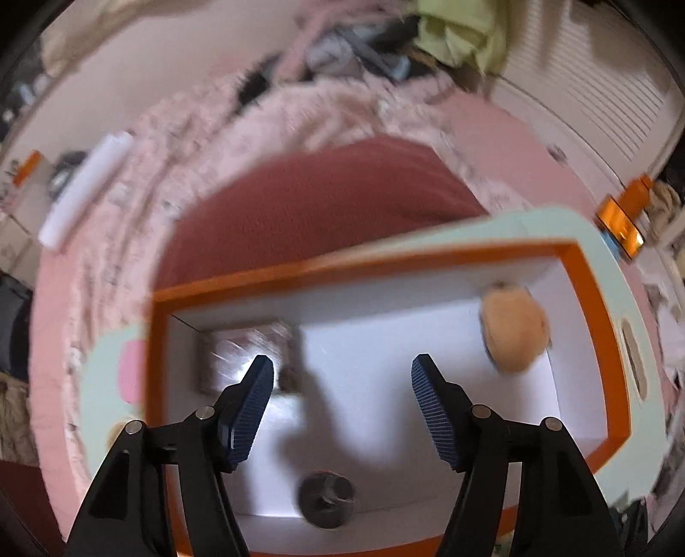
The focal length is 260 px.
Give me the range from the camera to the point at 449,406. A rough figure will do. Estimated at 7 cm.
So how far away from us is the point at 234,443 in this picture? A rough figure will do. Roughly 6 cm.
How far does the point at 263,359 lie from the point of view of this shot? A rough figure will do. The camera is 10 cm from the point at 263,359.
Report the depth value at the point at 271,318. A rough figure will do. The point at 271,318 sits about 14 cm away.
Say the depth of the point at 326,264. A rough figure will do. Around 10 cm.
